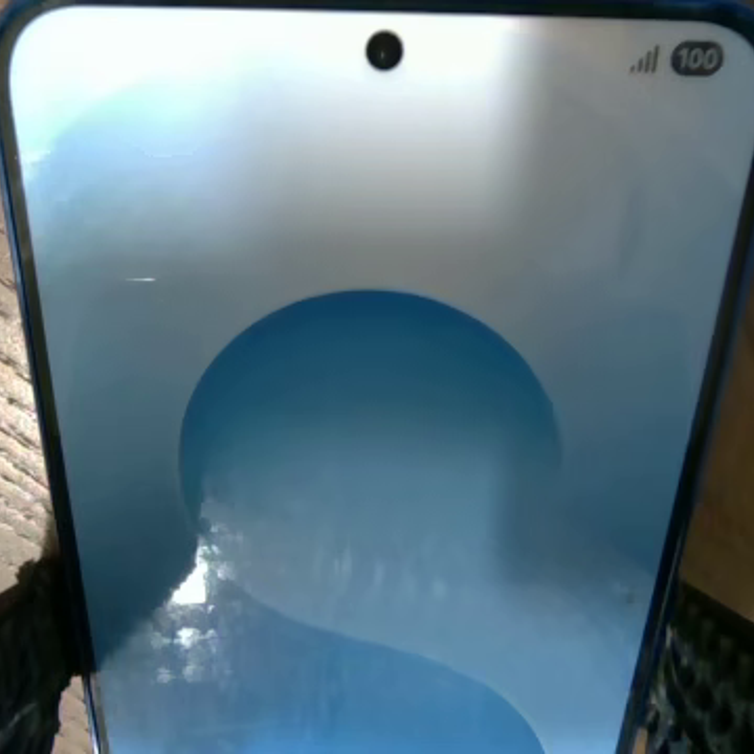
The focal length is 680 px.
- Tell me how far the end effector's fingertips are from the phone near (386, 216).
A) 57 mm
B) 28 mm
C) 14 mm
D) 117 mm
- A
